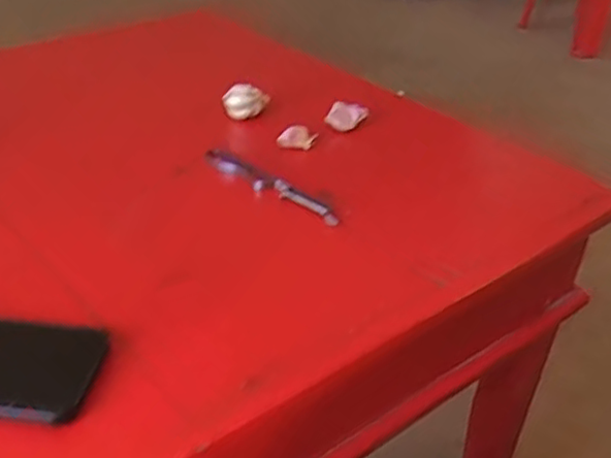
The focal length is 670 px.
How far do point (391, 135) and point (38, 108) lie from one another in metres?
0.379

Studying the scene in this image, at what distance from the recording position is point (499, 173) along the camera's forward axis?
2.132 feet

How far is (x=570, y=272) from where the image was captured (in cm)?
67.0

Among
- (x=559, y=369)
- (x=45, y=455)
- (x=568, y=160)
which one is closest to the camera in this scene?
(x=45, y=455)

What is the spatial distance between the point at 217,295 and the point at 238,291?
0.017 metres

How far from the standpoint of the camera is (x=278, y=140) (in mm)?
688

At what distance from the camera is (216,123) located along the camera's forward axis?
728 mm

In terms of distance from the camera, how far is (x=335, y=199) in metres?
0.604

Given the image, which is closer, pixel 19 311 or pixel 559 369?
pixel 19 311

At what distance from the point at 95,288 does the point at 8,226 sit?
0.375ft

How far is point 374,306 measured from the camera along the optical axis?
492 millimetres

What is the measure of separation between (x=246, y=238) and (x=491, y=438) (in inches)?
16.51

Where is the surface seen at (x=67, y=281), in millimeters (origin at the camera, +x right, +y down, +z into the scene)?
(-177, 39, 494)

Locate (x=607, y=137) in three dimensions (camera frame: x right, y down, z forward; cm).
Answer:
(74.2, -22.5, 168.1)

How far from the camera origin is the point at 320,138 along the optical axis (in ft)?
2.295

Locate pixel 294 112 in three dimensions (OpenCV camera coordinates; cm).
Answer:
(-1.2, -12.8, 73.7)

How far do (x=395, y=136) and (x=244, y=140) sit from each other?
161 mm

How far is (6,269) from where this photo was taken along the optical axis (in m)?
0.504

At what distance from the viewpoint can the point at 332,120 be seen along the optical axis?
720 mm

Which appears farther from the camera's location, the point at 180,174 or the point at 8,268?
the point at 180,174

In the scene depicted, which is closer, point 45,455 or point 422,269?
point 45,455

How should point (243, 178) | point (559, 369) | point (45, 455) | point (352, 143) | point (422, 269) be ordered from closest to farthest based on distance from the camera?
point (45, 455), point (422, 269), point (243, 178), point (352, 143), point (559, 369)

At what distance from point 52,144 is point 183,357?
328mm
